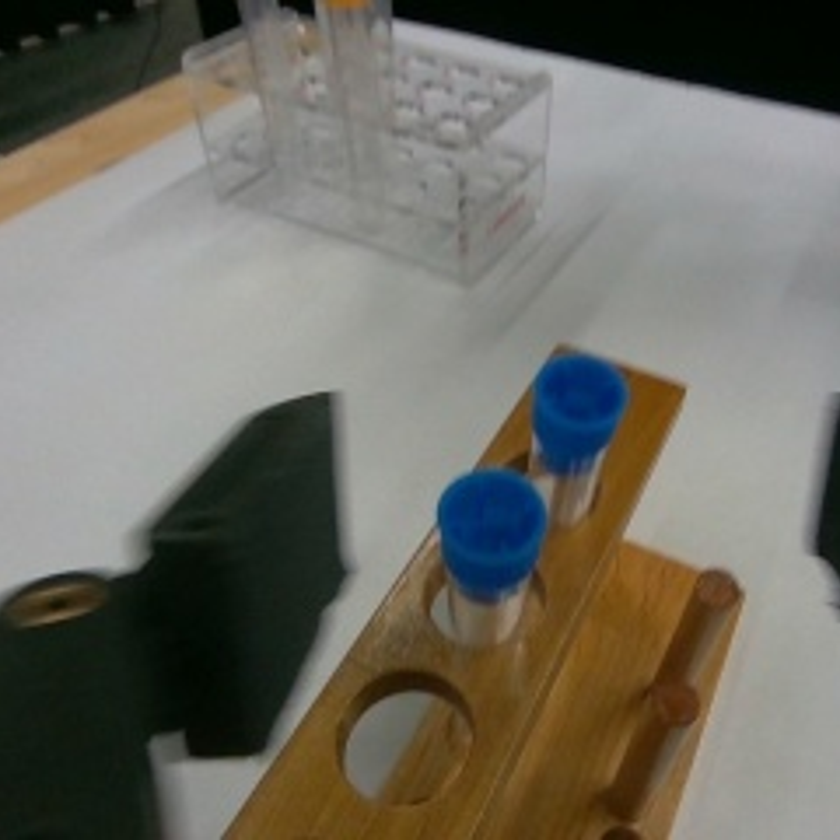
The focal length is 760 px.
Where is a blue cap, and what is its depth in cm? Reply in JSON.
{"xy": [491, 512], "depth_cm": 11.0}
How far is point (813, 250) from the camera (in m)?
0.385
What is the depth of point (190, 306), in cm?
34.0
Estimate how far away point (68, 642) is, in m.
0.061
